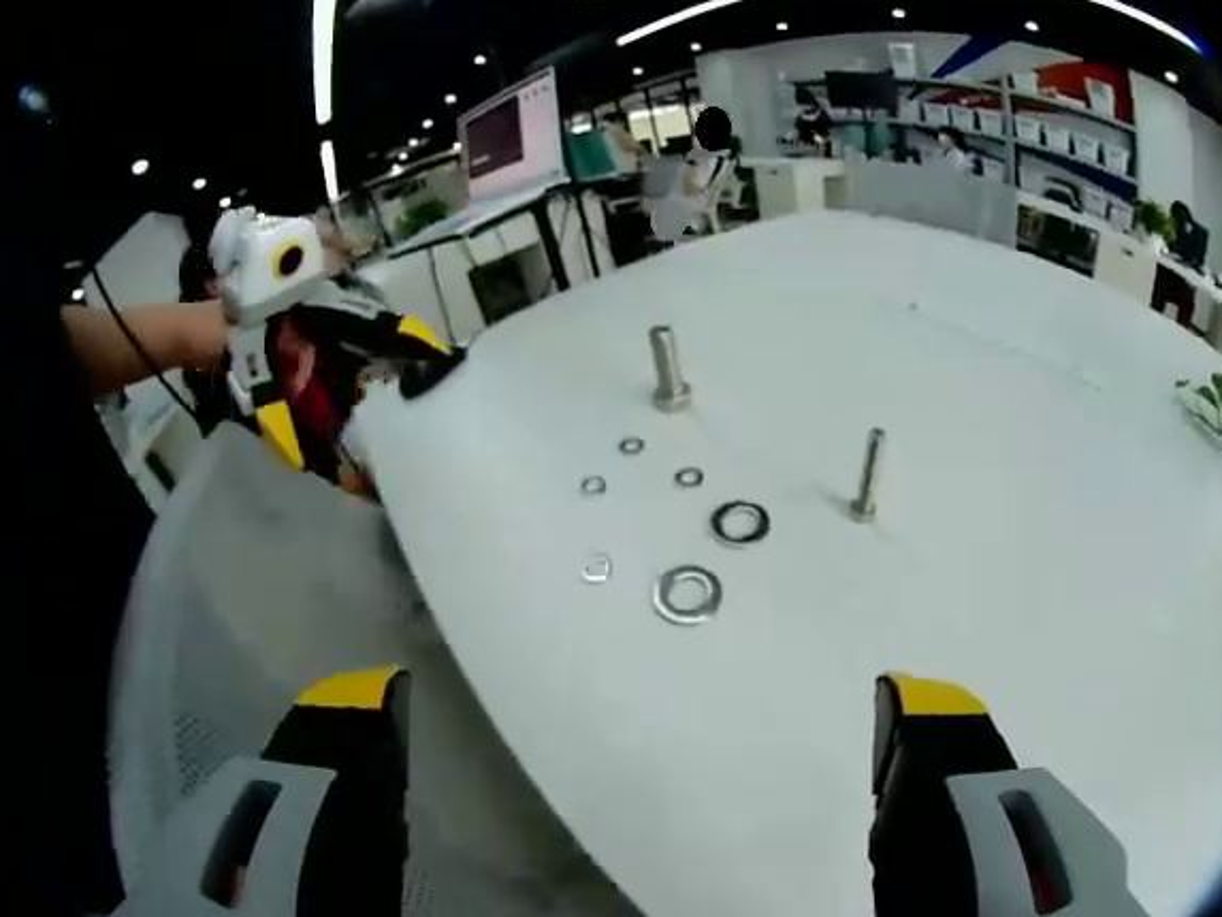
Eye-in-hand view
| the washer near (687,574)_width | 3.7 cm |
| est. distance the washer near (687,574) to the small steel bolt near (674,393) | 15.8 cm |
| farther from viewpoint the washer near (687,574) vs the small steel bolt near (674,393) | The small steel bolt |
